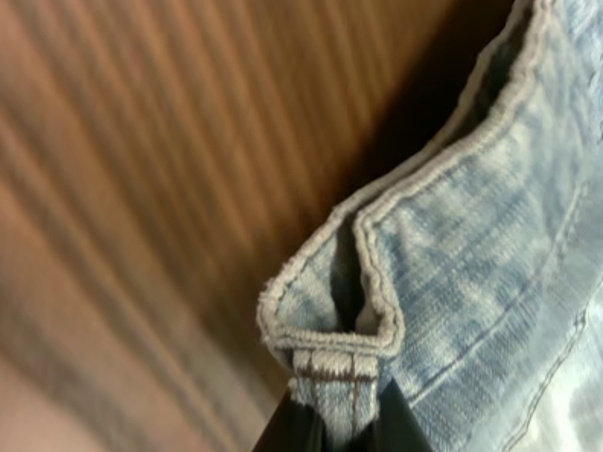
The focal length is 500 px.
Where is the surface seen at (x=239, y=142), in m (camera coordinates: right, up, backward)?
(-0.015, 0.021, -0.128)

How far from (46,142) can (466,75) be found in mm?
119

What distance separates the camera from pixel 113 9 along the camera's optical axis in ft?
0.344

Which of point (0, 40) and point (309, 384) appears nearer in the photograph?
point (309, 384)

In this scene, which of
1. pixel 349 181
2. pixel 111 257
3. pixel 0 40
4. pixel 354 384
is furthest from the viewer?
pixel 349 181

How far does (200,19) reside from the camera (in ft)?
0.369

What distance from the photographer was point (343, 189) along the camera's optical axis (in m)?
0.148

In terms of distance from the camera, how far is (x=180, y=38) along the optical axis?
0.369 feet

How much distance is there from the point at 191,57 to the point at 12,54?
0.114ft

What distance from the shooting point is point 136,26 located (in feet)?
0.353

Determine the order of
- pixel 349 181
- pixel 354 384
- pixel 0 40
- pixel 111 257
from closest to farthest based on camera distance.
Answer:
pixel 354 384
pixel 0 40
pixel 111 257
pixel 349 181

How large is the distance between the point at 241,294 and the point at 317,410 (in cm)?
7.5

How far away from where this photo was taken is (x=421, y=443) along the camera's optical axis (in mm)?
63

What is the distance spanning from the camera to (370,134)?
0.145 metres

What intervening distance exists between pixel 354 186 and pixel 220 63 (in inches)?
2.12

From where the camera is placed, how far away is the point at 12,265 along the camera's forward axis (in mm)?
116

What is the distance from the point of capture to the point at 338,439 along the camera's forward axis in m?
0.076

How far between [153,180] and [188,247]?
2.1cm

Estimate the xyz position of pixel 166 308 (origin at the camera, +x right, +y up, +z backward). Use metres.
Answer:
(-0.036, -0.022, -0.137)

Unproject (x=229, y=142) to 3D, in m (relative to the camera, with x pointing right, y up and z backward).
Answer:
(-0.018, 0.021, -0.127)

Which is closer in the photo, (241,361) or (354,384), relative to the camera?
(354,384)
